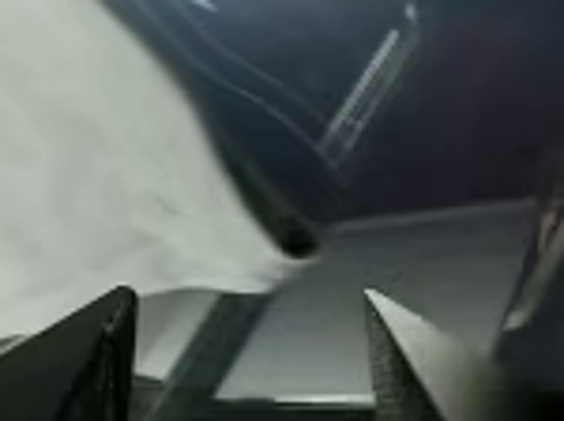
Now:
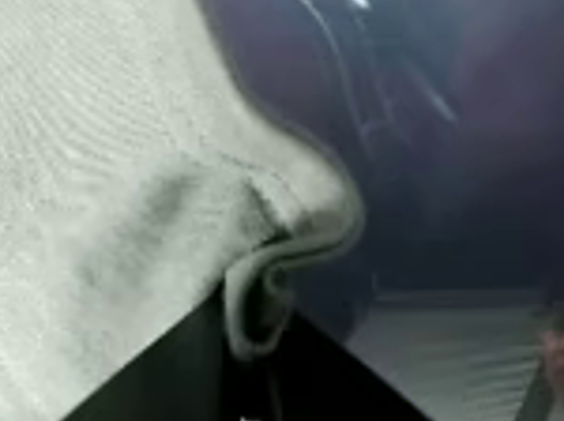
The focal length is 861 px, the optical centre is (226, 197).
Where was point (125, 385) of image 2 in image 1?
on the gripper
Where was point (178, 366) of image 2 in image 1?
on the gripper
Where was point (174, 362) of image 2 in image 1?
on the gripper
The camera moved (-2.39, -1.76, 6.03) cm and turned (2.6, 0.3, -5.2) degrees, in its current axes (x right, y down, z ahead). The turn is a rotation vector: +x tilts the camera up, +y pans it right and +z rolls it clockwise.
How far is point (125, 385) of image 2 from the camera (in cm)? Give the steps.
Match in image 1: it moves with the camera, so can't triangulate
Depth by eye ≈ 11.9 cm
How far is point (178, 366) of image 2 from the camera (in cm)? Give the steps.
Match in image 1: it moves with the camera, so can't triangulate
Depth by eye ≈ 12.5 cm
